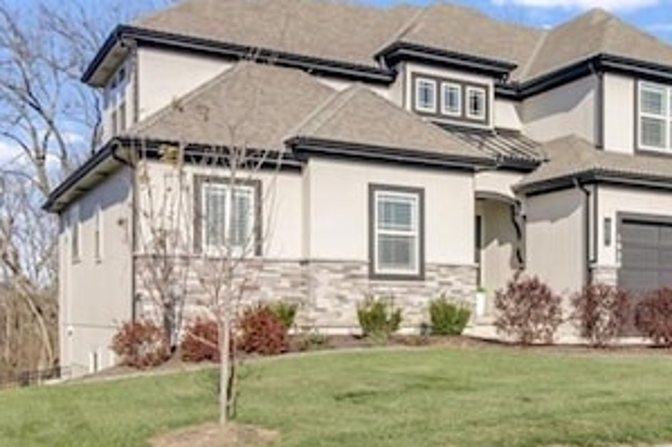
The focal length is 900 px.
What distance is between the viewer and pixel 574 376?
40.7 feet

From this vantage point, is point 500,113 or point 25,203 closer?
point 500,113

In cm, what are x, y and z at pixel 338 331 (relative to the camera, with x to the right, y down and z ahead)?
(7, 208, 1758)

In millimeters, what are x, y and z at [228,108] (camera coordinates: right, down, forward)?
(-2111, -2309, 18719)

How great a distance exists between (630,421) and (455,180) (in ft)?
32.0

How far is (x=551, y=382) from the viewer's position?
11.8m

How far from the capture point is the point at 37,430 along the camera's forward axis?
9951 millimetres

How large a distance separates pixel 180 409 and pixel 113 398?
5.18 feet

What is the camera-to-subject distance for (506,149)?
71.0 feet

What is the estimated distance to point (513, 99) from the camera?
961 inches

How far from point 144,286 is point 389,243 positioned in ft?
15.4

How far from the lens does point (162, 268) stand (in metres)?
16.5

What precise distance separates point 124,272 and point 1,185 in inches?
890

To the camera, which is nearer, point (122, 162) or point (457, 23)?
point (122, 162)

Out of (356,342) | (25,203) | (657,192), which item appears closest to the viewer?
(356,342)

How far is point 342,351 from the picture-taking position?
49.4 ft

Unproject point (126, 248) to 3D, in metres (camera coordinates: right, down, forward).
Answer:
(-3.80, 0.46, 17.56)

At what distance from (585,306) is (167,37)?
10.7 meters

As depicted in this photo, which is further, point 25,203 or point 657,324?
point 25,203

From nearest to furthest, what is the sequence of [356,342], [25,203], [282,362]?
1. [282,362]
2. [356,342]
3. [25,203]

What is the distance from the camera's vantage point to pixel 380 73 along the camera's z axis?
22.1 meters

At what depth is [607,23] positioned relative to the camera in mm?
23444

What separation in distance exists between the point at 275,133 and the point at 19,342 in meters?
26.7
